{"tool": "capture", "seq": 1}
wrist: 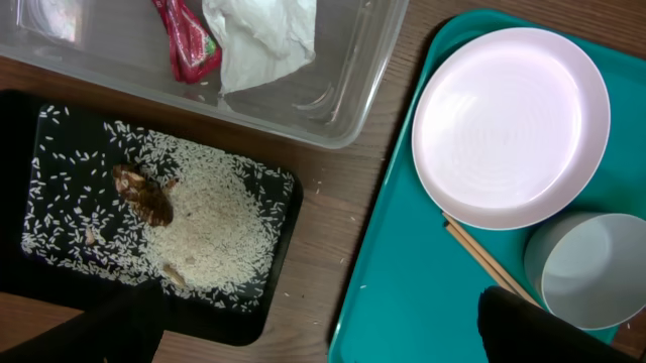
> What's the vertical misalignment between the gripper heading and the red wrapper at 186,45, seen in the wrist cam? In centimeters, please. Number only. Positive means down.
-5.5
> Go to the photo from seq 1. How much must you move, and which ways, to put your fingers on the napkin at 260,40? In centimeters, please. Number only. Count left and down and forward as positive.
[+5.2, -5.9, +22.3]
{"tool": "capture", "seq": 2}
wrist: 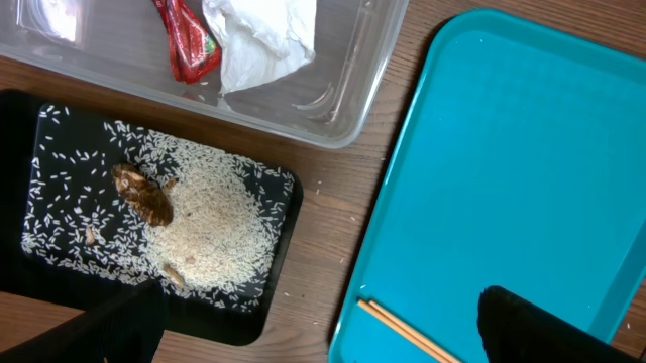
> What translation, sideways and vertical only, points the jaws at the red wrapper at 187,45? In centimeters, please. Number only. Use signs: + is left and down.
[+11.4, -5.5]
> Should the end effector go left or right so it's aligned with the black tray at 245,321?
left
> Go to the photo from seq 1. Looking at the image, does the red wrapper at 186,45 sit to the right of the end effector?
Nope.
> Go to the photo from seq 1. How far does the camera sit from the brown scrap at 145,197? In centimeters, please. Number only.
30.4
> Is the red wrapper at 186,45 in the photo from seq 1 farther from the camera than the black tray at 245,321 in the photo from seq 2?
Nope.
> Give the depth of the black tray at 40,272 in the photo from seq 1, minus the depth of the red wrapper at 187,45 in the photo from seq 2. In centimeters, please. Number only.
6.2
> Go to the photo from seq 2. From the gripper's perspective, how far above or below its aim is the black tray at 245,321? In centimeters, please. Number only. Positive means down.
+21.8
